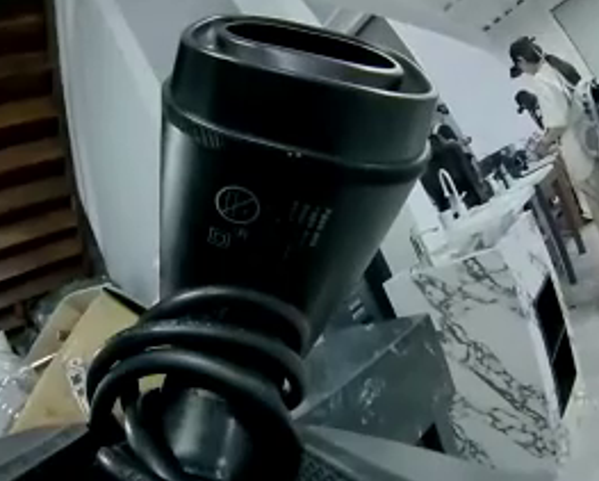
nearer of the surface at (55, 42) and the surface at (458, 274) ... the surface at (458, 274)
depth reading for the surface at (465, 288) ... 110.7 centimeters
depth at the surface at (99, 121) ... 165.8 centimeters
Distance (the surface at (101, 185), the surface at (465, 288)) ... 206.2 centimeters
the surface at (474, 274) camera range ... 107.3 centimeters
